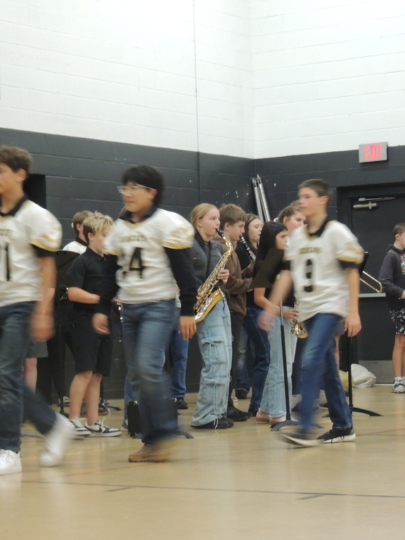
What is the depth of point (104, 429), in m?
12.03
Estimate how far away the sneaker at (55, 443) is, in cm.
958.5
